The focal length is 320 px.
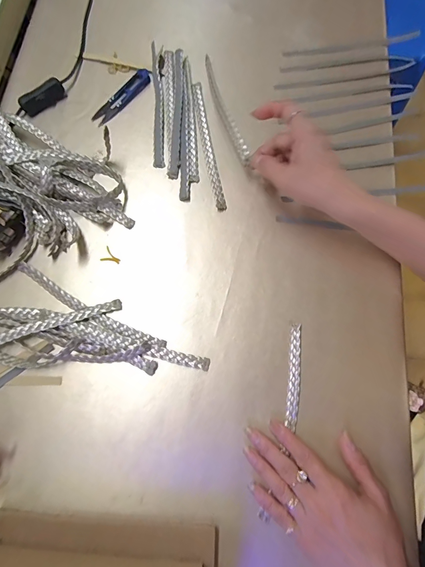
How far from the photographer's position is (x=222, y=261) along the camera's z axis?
36.9 cm

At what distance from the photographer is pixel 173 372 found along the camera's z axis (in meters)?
0.336

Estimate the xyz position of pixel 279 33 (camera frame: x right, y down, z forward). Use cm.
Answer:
(9.7, -35.9, 45.8)

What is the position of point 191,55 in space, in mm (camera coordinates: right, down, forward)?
(-30, -317, 443)

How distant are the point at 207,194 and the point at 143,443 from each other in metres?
0.285

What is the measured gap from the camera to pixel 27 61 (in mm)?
455

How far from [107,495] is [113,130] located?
1.391 feet

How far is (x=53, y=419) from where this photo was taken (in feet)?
1.074

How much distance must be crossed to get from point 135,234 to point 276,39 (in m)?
0.351

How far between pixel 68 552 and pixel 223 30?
64.5cm

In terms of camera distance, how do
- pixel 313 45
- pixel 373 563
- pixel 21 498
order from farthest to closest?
pixel 313 45 > pixel 21 498 > pixel 373 563

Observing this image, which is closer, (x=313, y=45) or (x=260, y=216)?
(x=260, y=216)

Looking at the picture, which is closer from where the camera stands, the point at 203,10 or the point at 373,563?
the point at 373,563

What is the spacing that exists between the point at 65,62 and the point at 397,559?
678 mm

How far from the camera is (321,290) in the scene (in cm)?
35.9

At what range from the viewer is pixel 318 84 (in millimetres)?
437

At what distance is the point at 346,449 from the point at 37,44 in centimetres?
65.7

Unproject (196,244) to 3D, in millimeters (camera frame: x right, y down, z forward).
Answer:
(-19, -47, 376)

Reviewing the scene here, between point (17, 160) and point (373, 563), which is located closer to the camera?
point (373, 563)

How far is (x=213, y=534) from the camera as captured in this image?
0.292 meters

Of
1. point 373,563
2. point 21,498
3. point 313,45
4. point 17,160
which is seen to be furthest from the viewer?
point 313,45

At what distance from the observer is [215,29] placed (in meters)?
0.458

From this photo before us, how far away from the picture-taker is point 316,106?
42.5cm
